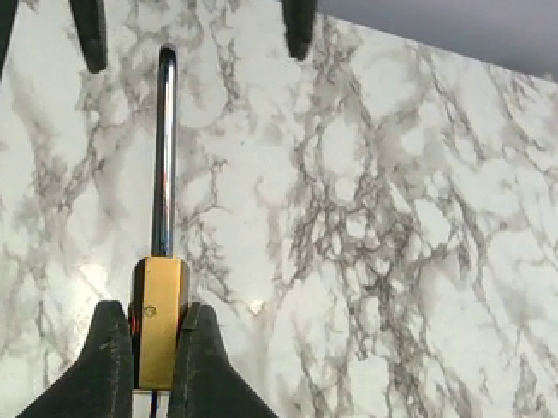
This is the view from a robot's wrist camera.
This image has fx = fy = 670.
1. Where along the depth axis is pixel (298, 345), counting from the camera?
About 0.591m from the camera.
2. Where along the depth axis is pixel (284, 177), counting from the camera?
About 0.679m from the camera.
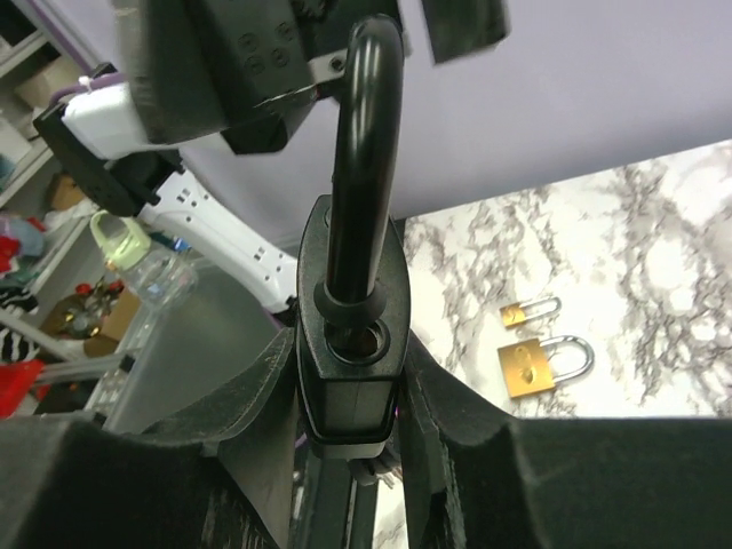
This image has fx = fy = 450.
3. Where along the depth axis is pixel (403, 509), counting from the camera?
About 0.487m from the camera.
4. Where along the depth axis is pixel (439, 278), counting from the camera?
About 0.675m from the camera.
